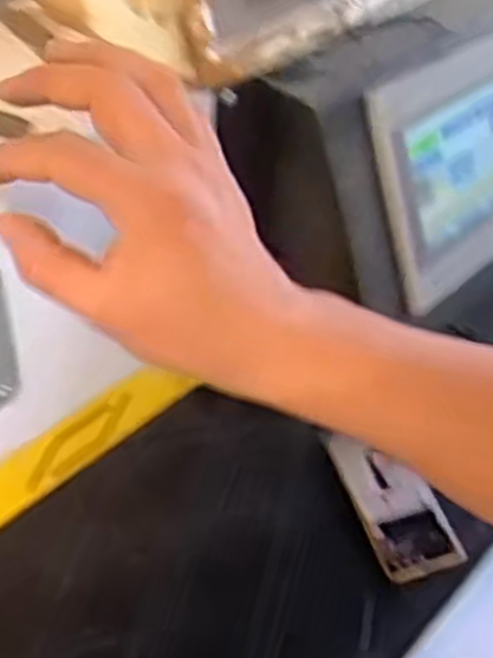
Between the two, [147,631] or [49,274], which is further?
[147,631]

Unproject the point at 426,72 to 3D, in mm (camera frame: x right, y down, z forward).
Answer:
(113, -162, 518)

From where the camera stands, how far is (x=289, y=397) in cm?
37.1

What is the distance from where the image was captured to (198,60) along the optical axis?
0.435 metres

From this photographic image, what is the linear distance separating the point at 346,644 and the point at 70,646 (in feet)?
0.749

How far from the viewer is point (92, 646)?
2.415 ft

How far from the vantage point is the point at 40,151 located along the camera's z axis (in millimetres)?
342

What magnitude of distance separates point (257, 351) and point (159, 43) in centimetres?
18.6

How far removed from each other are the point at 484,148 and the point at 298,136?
0.140 metres

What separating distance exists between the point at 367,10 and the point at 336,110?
0.085 metres

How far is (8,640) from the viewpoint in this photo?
2.387ft

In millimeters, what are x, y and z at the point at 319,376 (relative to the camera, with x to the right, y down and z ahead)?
(32, 20, 369)

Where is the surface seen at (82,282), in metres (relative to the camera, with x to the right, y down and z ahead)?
(-0.068, -0.020, 0.361)

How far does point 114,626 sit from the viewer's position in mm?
750

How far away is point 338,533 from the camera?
82.5 centimetres

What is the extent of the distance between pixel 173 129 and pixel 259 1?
165 mm

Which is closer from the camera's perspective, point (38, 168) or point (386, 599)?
point (38, 168)

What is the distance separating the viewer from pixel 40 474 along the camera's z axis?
553 millimetres

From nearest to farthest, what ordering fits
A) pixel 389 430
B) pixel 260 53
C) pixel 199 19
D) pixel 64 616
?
1. pixel 389 430
2. pixel 199 19
3. pixel 260 53
4. pixel 64 616

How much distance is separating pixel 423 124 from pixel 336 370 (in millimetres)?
226

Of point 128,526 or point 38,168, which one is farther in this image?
point 128,526

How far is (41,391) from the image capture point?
20.08 inches

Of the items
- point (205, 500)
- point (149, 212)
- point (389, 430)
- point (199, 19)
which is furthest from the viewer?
point (205, 500)
